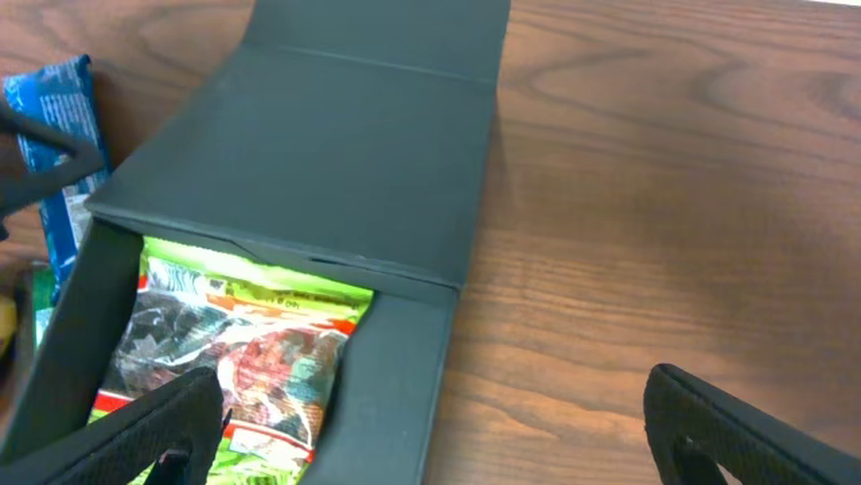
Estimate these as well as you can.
my fingertips and the blue packet at (49, 93), less than 20 centimetres apart? (yes/no)

no

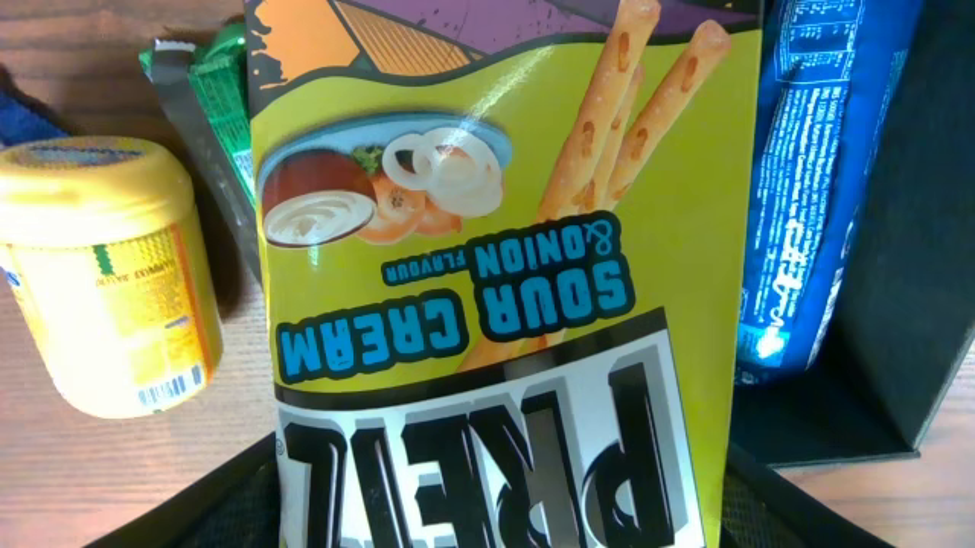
my fingertips and the blue packet at (838, 40), less than 9 centimetres apart? (yes/no)

no

